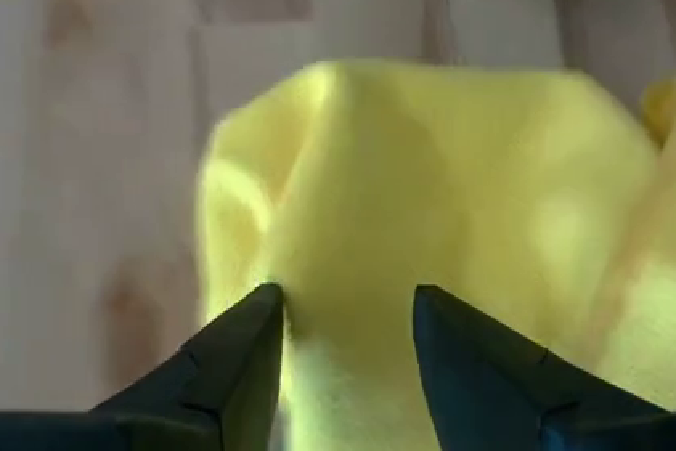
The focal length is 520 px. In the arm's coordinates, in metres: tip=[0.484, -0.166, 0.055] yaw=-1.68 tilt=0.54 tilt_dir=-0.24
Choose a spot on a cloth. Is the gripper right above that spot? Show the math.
Cloth: pixel (342, 233)
Spot straight below the gripper: (350, 312)
Gap right in the picture ≈ -0.002 m
Gap up in the picture ≈ 0.018 m
Picture right, in the arm's axes = (cos(yaw), sin(yaw)) = (cos(-1.68), sin(-1.68)) = (-0.109, -0.994)
Picture up, in the arm's axes = (-sin(yaw), cos(yaw)) = (0.994, -0.109)
Move = gap right · picture right + gap up · picture up = -0.002 · (-0.109, -0.994) + 0.018 · (0.994, -0.109) = (0.018, 0.000) m
Goal = tip + move = (0.484, -0.166) + (0.018, 0.000) = (0.502, -0.166) m
Length of the move = √(0.018² + 0.000²) = 0.018 m
Lined up (within 0.02 m)? 0.018 < 0.02, so yes
